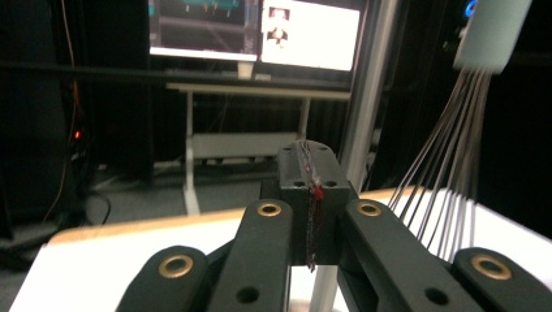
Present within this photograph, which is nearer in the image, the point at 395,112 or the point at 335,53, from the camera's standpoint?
the point at 395,112

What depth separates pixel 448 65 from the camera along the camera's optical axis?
1370 millimetres

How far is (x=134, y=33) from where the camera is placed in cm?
137.6

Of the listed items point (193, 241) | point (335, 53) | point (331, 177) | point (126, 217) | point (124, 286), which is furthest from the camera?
point (335, 53)

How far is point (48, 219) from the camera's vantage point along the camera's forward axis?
1344 mm

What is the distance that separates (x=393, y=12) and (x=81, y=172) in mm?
1766

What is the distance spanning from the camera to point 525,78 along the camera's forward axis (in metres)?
1.09

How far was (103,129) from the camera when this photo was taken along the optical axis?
5.743 ft

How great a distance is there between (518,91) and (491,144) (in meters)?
0.24

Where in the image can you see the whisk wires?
(449, 161)

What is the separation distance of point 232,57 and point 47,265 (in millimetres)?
1392

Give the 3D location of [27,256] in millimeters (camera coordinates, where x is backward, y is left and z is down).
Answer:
(-1163, 1027, 417)

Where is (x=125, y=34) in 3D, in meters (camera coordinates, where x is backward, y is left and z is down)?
(-1.403, 0.752, -0.610)

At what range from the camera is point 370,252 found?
0.197ft

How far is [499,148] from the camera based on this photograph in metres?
1.21

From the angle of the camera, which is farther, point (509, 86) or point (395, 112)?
point (395, 112)

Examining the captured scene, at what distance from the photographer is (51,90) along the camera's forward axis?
43.90 inches

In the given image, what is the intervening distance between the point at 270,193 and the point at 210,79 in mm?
1040
